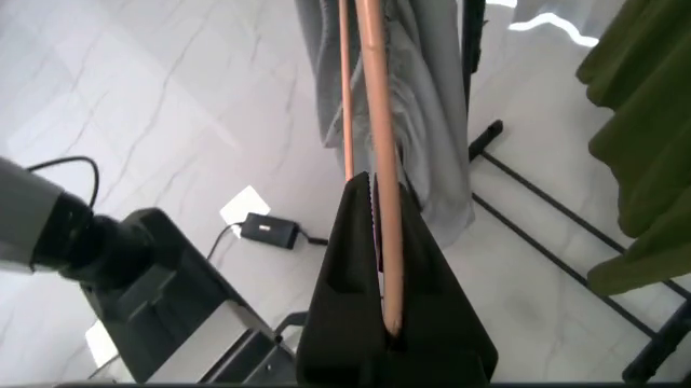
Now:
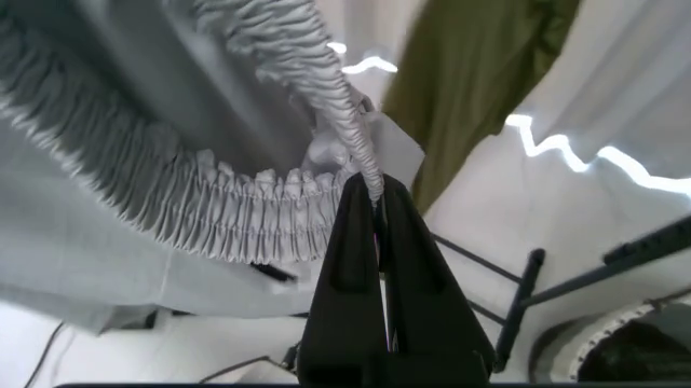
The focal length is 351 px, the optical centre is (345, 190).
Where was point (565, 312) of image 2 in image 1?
out of view
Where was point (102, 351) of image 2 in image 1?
[252, 257]
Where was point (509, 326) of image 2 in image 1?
[659, 340]
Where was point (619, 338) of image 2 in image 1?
out of view
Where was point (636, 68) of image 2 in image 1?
out of view
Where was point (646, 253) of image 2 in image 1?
out of view
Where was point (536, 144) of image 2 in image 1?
out of view
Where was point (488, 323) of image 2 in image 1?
[631, 330]
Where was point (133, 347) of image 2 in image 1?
[275, 260]
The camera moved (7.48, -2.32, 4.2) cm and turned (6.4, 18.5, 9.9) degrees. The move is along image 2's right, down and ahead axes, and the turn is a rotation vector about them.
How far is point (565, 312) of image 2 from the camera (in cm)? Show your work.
Match in image 1: out of view, so can't triangulate
Depth ≈ 104.9 cm
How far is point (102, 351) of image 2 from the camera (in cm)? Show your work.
Match in image 1: (252, 257)
Lens distortion: too large to triangulate
Depth ≈ 105.0 cm
